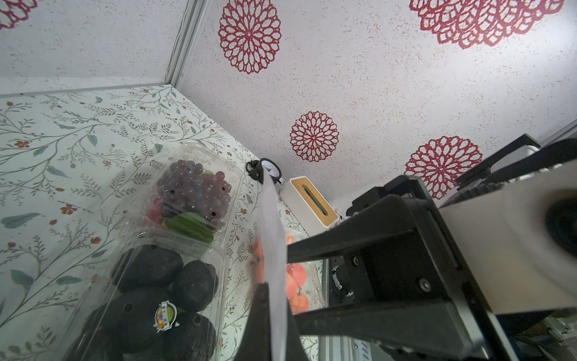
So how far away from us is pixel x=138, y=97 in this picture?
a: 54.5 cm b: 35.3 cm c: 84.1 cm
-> a
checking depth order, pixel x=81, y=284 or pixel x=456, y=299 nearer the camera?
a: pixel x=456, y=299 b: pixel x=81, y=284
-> a
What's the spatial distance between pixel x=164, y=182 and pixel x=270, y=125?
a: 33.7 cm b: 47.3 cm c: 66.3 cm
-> b
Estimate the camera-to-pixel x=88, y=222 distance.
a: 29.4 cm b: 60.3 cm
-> a
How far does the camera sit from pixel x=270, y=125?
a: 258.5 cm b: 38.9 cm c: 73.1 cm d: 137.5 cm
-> c
